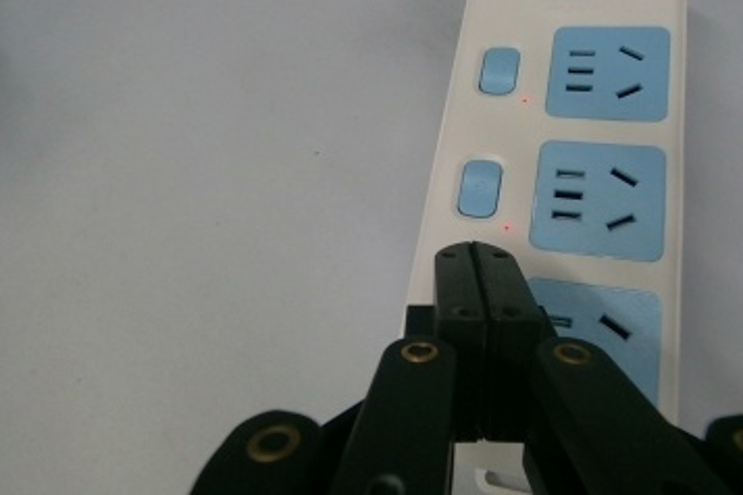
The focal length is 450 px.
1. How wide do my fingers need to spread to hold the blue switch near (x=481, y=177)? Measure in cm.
approx. 1.0 centimeters
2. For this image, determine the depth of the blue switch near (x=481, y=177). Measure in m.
approx. 0.133 meters
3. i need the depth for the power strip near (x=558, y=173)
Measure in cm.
approx. 13.0 centimeters
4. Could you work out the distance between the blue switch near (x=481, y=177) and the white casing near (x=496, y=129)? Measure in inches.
approx. 0.6 inches
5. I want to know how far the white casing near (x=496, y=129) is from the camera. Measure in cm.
approx. 13.7 centimeters
